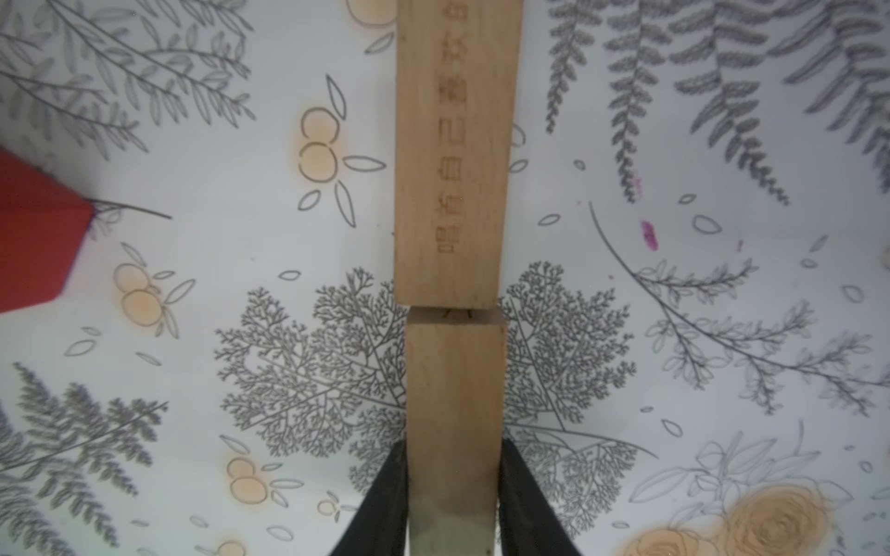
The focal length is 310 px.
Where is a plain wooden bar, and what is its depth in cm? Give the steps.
Pixel: (455, 344)
Edges: (407, 431), (501, 431)
Size in the image = 501 - 407 = 94 px
Real size ≈ 2.4 cm
Depth = focal length × real size / size in the image = 310 × 2.4 / 94 = 7.9 cm
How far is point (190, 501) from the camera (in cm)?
9.9
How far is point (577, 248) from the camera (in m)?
0.087
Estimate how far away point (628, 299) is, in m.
0.090
